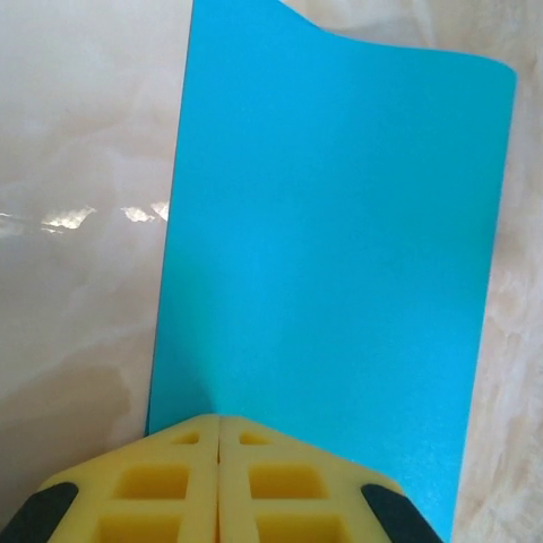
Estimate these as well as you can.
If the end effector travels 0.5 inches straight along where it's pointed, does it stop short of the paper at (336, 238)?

Yes.

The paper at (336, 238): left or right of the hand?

Right.

